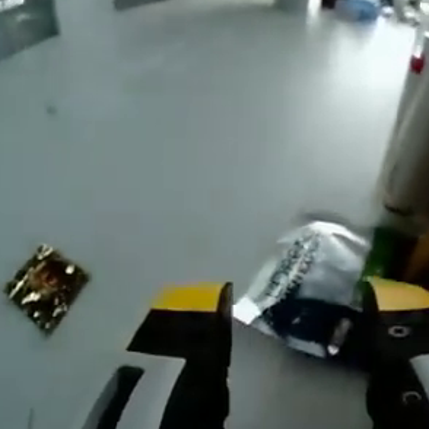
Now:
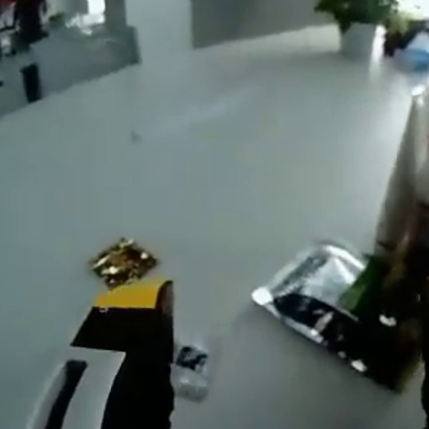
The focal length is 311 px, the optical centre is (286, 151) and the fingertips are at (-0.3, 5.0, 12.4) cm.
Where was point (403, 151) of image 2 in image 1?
out of view
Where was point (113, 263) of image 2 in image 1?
[32, 286]
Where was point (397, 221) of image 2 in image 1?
[417, 178]
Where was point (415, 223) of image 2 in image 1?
out of view
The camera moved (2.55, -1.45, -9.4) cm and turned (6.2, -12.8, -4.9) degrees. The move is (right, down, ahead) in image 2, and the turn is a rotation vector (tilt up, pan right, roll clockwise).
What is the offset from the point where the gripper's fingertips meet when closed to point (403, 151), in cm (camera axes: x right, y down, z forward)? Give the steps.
Same point in image 1: out of view, so can't triangulate
Depth ≈ 22.6 cm
Right of the camera ≈ 8.9 cm
Down from the camera ≈ 0.0 cm
Offset = (right, down, depth) - fingertips = (8.9, 0.0, 22.6) - (-0.3, 5.0, 12.4) = (9.2, -5.0, 10.2) cm
Between the fingers? no
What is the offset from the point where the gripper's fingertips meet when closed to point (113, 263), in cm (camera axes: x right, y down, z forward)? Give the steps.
Same point in image 1: (32, 286)
Lens distortion: too large to triangulate
Depth ≈ 28.6 cm
Right of the camera ≈ -19.1 cm
Down from the camera ≈ 12.3 cm
Offset = (right, down, depth) - fingertips = (-19.1, 12.3, 28.6) - (-0.3, 5.0, 12.4) = (-18.8, 7.3, 16.2) cm
Between the fingers? no
